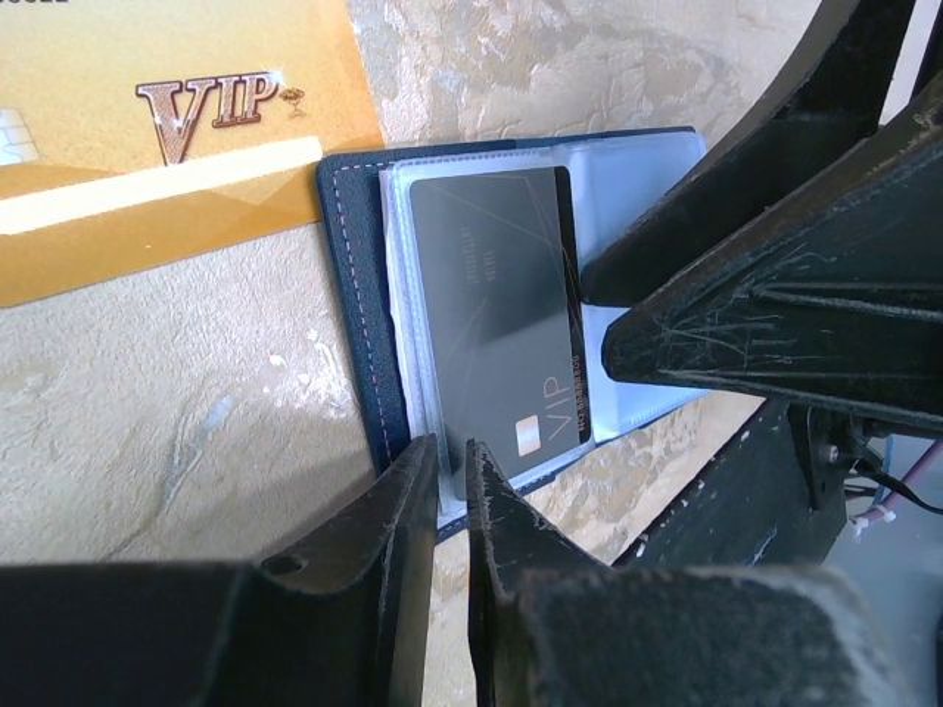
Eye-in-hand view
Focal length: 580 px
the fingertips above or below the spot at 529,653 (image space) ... above
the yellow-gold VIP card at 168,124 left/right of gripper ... left
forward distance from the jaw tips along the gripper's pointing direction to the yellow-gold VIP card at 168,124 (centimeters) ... 2.6
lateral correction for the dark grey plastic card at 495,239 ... right
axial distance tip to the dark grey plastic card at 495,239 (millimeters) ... 44
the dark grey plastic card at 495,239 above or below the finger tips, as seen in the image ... above
